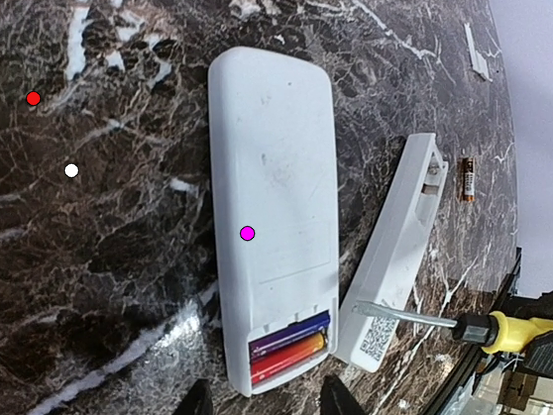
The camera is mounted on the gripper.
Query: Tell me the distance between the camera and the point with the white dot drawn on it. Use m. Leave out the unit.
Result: 0.088
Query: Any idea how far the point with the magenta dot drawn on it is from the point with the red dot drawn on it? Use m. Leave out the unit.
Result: 0.080
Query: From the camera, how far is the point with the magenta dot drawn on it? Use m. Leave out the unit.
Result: 0.109
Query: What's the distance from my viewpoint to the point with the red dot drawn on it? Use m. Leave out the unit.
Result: 0.079
